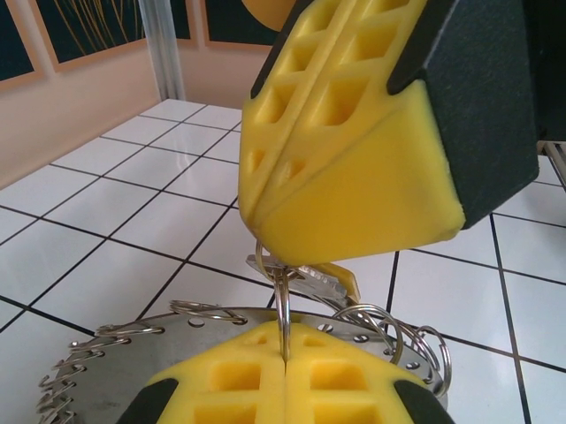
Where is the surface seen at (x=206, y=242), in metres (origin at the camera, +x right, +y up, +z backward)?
(-0.081, -0.031, -0.378)

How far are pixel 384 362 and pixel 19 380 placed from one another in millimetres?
299

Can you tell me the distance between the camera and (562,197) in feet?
1.468

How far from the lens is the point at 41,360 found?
0.269m

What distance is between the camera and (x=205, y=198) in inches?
17.47

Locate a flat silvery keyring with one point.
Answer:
(106,375)

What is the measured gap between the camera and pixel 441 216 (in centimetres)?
6.6

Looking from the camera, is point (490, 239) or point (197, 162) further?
point (197, 162)

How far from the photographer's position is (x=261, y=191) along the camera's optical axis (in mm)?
71

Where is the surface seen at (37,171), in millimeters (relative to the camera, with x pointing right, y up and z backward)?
(-347, 60, -492)

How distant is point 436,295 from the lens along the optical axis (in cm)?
32.1

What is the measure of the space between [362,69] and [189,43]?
74.6 centimetres

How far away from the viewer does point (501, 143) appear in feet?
0.231

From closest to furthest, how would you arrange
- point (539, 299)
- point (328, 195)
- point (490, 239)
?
point (328, 195)
point (539, 299)
point (490, 239)

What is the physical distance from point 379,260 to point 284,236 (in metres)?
0.306

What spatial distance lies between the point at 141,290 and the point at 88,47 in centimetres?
46.8

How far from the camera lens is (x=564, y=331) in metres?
0.291
